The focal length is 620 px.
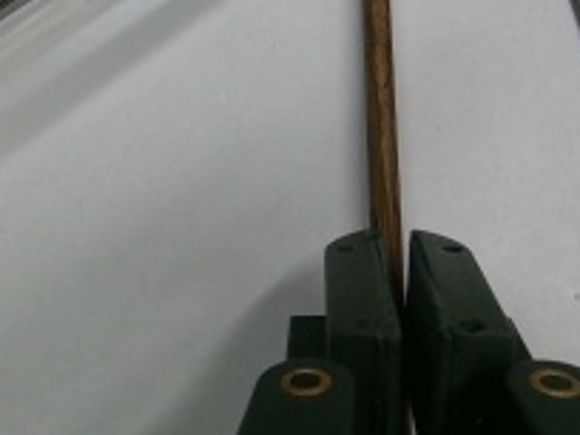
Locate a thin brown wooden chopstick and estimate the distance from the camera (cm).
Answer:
(379,75), 13.7 cm

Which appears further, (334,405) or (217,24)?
(217,24)

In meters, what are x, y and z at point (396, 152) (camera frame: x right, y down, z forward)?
(0.023, -0.014, 0.129)

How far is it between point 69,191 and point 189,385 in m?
0.048

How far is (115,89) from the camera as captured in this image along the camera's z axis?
0.140 metres

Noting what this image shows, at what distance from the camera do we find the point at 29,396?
11.0 centimetres

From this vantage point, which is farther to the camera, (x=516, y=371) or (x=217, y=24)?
(x=217, y=24)

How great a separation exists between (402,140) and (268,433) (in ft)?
0.275

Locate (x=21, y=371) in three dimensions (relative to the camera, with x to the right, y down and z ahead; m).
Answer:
(-0.047, 0.027, 0.112)

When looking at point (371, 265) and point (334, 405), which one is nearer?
point (334, 405)

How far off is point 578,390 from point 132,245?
8.6 cm

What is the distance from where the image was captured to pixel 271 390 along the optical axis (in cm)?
6.8

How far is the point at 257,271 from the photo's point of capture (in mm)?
119

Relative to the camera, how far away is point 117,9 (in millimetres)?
150

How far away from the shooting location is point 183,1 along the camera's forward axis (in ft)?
0.495

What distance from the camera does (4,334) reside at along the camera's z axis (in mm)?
116

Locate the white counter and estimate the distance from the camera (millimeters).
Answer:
(46,331), 115 millimeters

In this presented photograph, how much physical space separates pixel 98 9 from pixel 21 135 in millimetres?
37

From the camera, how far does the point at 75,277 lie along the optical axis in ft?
0.393
